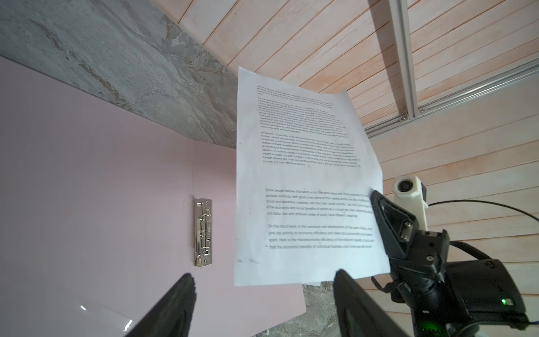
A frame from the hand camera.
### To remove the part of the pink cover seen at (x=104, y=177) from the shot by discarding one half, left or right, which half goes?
left

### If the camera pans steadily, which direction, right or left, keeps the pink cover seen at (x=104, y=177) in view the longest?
left

